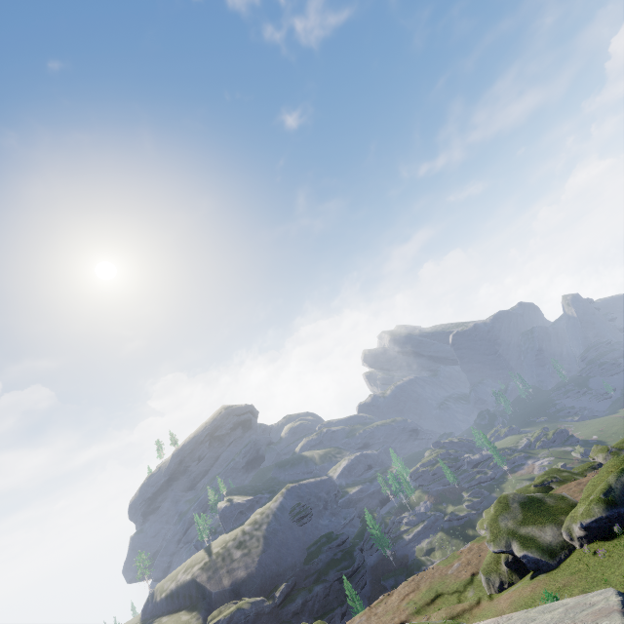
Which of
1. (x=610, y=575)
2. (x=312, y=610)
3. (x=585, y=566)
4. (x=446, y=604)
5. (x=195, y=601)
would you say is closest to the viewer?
(x=610, y=575)

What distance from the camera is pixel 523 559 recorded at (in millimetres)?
28203

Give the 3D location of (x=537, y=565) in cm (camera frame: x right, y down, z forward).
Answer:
(1982, 2230, 2739)

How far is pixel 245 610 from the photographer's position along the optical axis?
2687 inches

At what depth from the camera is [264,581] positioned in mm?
79438

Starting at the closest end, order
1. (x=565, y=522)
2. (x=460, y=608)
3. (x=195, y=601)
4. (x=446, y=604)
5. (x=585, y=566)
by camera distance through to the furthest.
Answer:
(x=585, y=566) < (x=565, y=522) < (x=460, y=608) < (x=446, y=604) < (x=195, y=601)

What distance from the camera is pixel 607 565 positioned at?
2305 cm

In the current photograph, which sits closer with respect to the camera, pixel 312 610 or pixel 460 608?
pixel 460 608

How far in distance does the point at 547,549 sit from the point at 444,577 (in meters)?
19.3

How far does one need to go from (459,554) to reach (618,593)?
5665 centimetres

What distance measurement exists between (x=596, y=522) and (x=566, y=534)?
3.03 metres

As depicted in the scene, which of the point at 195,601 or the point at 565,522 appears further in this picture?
the point at 195,601

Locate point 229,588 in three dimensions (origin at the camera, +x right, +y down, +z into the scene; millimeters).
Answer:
(-20679, 69380, 78312)

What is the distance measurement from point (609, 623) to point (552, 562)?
37.8m

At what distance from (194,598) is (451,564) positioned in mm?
72883

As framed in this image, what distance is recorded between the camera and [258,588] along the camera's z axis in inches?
3066

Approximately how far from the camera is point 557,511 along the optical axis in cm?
3014

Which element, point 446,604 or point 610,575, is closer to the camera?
point 610,575

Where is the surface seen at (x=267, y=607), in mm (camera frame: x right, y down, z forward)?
(-10104, 67398, 71062)

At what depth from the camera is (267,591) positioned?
78.0 meters

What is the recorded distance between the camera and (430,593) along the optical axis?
39.4 metres

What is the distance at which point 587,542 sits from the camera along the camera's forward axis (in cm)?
2614

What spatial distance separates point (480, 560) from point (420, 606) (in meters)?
9.67
